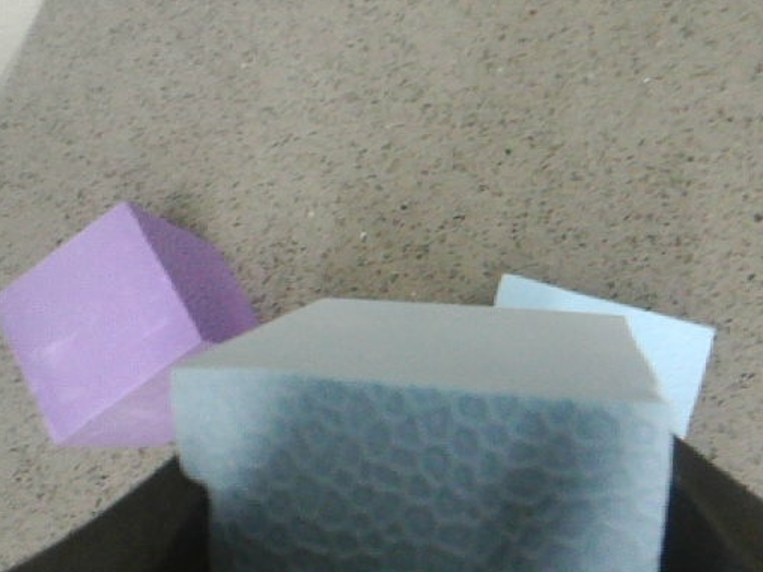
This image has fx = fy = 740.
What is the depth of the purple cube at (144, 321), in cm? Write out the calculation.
Actual size ≈ 8.4 cm
Edge pixels: (37, 400), (225, 263)
Size in pixels = √((225 − 37)² + (400 − 263)²) = 233 px
Distance from the camera = focal length × actual size ÷ size in pixels = 740 × 8.4 ÷ 233 = 26.7 cm
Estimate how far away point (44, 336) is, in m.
0.247
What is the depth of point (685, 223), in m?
0.266
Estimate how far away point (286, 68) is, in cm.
31.8
